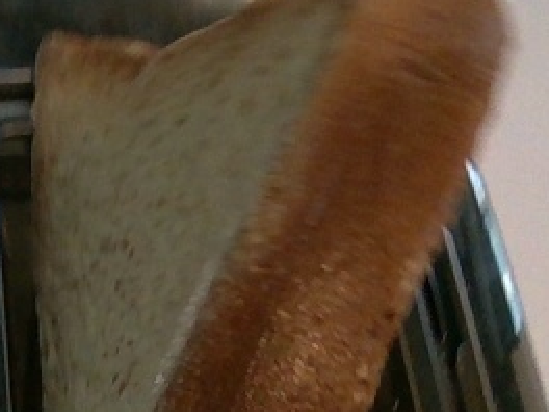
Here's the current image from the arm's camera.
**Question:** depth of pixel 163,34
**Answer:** Approx. 214 millimetres

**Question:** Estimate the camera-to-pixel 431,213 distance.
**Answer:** Approx. 85 millimetres

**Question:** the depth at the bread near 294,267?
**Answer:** Approx. 79 millimetres

